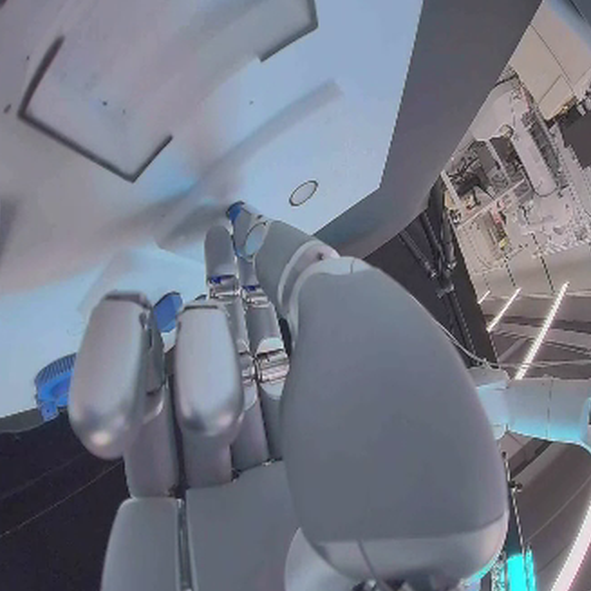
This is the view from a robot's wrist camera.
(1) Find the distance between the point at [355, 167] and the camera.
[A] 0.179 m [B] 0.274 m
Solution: A
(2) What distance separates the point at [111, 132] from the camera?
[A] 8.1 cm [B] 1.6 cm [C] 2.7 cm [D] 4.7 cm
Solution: D
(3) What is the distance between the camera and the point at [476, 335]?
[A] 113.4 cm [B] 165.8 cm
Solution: A
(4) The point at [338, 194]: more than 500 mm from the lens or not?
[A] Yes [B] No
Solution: B
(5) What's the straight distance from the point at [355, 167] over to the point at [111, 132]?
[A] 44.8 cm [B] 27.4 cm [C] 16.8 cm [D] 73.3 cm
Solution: C
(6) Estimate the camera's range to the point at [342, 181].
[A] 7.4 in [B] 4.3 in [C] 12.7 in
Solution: A
